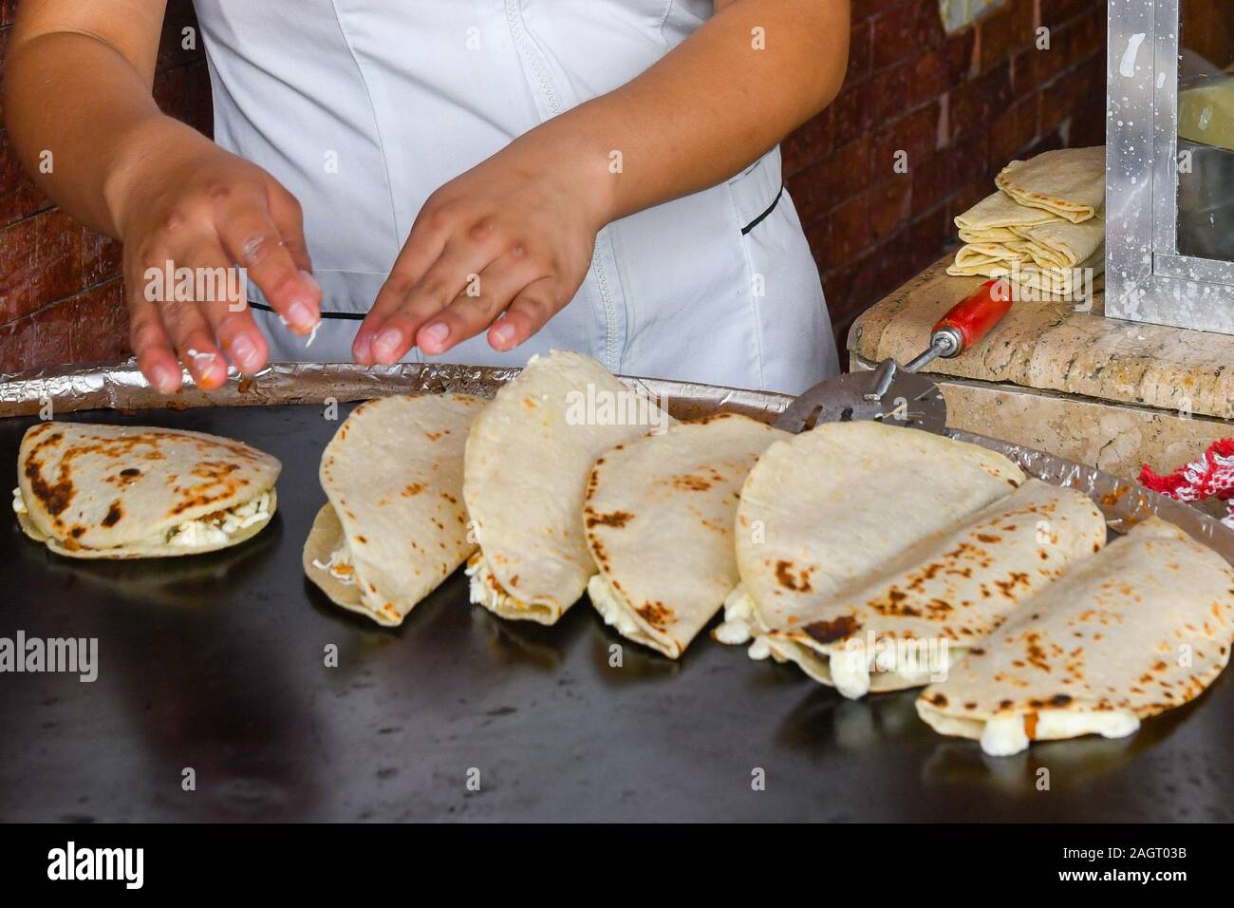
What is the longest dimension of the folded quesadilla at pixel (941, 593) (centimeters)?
17.8 cm
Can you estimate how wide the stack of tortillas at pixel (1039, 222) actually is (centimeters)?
14.8 cm
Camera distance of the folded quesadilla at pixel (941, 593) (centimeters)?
112.2 cm
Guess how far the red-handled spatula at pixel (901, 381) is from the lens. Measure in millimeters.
1346 mm
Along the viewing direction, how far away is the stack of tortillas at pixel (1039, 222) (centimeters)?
171.6 cm
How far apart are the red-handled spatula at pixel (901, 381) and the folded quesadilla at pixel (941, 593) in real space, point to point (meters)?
0.254 m
